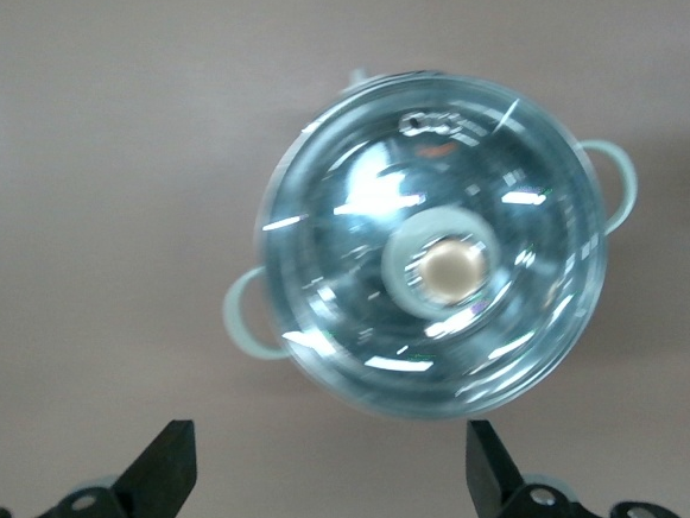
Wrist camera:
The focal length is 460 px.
<question>Please report the distance between the lens and the pot near column 435, row 245. Don't guess: give "N/A" if it isn't shown.</question>
<answer>~26 centimetres</answer>
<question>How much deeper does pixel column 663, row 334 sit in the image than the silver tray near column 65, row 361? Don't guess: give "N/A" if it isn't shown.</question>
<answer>N/A</answer>
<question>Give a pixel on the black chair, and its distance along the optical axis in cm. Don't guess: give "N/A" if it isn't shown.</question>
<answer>N/A</answer>
